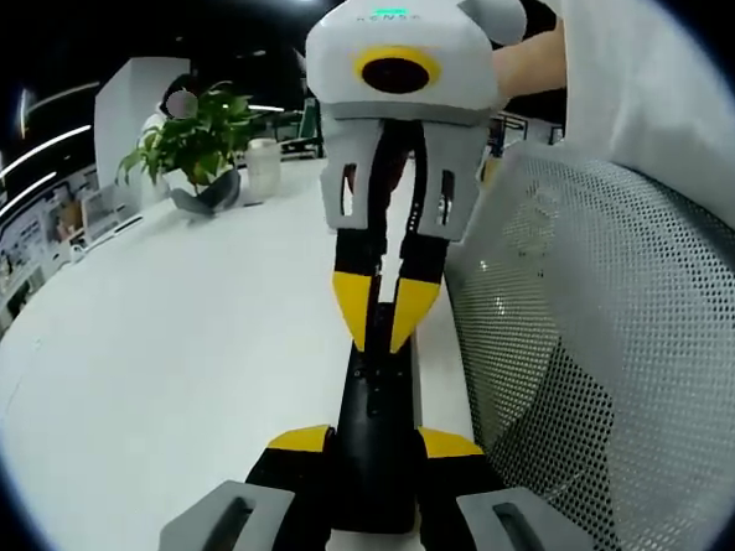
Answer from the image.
Estimate depth: the black remote control at (373, 411). Answer in meters. Number only. Answer: 0.112
In this picture, how far from the camera is the pale jar at (264, 167)? Answer in meters. Number only. Answer: 0.515
Estimate how far from the lens the spot at pixel (320, 386) is. Answer in meters. Number only. Answer: 0.150
Measure the pale jar at (264, 167) to the potted plant at (196, 146), straight line. Answer in meters. Number only. Answer: 0.181
